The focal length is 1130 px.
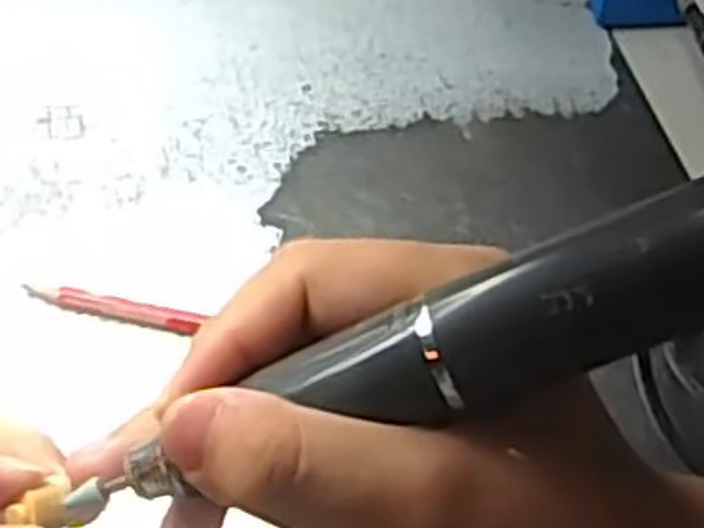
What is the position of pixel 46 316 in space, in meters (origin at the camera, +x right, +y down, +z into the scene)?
(-0.108, 0.019, 0.396)

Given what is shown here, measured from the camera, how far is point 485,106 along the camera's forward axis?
0.473m

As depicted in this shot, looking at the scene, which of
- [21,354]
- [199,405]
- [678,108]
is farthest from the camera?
[678,108]

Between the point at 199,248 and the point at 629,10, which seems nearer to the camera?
the point at 199,248

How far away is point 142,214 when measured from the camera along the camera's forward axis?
0.428m

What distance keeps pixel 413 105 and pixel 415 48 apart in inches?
1.32

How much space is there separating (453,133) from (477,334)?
25.1 centimetres

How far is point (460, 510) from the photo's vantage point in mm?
222

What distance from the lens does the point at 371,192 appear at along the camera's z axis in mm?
439

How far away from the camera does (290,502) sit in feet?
0.708

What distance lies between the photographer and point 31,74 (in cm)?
46.9

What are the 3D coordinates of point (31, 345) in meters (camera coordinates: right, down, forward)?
(-0.111, 0.028, 0.388)

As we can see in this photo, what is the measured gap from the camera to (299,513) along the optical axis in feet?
0.712

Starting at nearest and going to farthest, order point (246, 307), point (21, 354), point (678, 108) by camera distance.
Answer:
point (246, 307) → point (21, 354) → point (678, 108)

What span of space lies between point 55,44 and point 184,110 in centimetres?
6.9

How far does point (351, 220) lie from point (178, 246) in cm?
6.6

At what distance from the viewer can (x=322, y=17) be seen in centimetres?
50.0

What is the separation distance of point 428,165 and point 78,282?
145mm

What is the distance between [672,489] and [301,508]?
3.75 inches

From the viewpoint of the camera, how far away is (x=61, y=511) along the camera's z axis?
0.254m

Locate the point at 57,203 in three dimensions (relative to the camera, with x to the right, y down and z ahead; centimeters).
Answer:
(-11.3, -2.3, 43.1)

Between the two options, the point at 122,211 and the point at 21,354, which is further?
the point at 122,211
